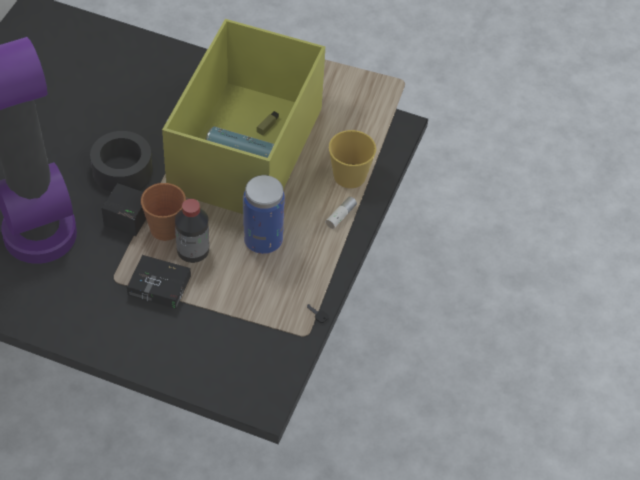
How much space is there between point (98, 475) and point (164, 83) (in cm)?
85.8

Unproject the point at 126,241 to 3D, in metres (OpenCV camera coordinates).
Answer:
(-0.348, 0.003, 2.482)

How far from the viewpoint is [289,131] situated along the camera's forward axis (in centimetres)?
247.1

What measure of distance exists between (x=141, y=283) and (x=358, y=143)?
493 millimetres

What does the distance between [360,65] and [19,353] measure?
1.227 metres

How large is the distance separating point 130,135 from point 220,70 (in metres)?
0.221

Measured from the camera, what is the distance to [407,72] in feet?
12.176

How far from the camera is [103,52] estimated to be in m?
2.765

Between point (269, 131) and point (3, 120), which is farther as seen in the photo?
point (269, 131)

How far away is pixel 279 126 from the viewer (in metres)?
2.658

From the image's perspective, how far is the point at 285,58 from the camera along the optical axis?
261.2 cm

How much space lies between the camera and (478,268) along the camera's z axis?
3.324m

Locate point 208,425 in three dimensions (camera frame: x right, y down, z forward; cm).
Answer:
(-24.5, 40.7, 303.2)

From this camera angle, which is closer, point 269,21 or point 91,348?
point 91,348

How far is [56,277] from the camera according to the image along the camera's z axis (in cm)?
242.7

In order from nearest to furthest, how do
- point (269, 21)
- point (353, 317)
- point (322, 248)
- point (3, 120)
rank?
point (3, 120)
point (322, 248)
point (353, 317)
point (269, 21)

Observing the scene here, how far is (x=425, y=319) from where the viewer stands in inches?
127.08
